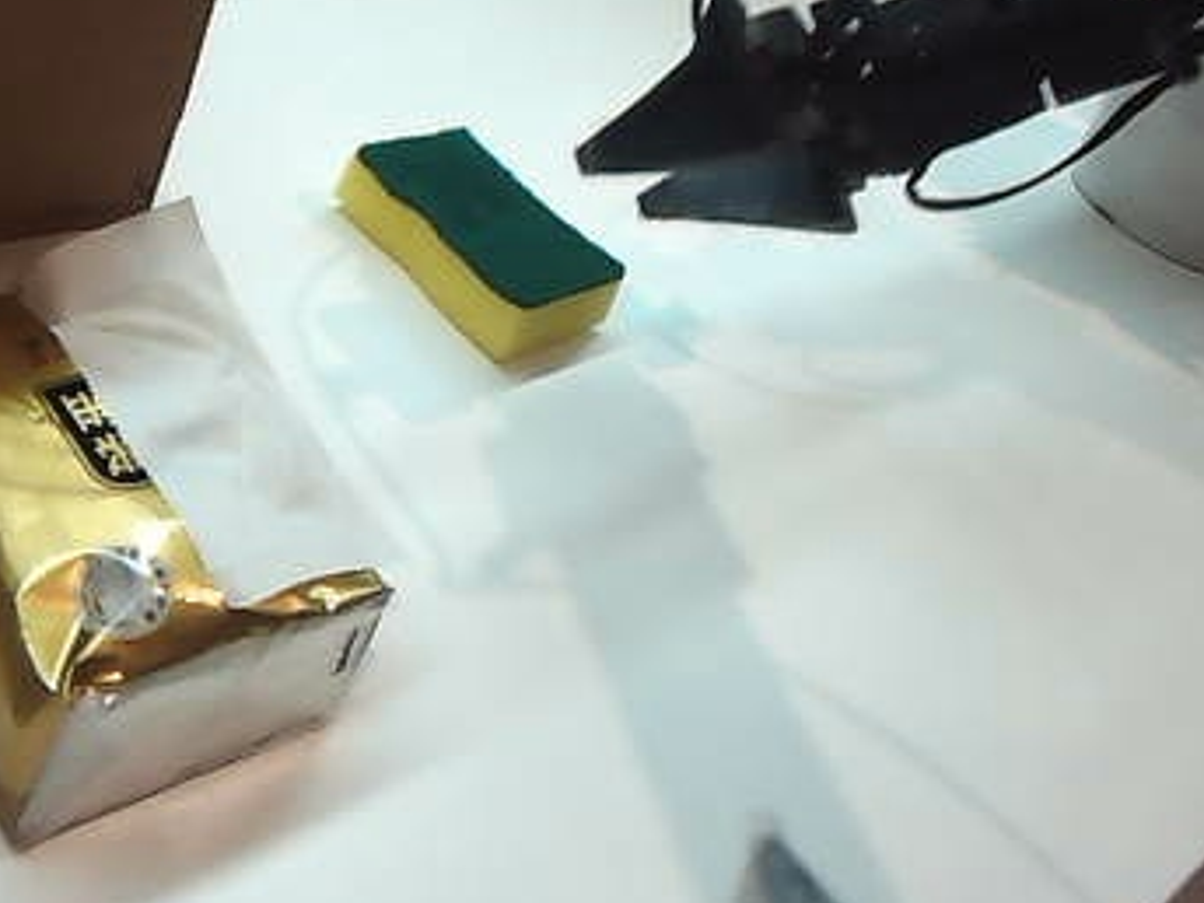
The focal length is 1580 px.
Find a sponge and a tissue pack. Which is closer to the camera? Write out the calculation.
Sponge: at (484, 243), depth ≈ 62.0 cm
Tissue pack: at (85, 547), depth ≈ 38.0 cm
Comparison: 38.0 < 62.0
Closer to the camera: tissue pack
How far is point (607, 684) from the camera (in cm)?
49.7
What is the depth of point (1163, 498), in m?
0.71
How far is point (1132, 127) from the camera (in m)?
0.92
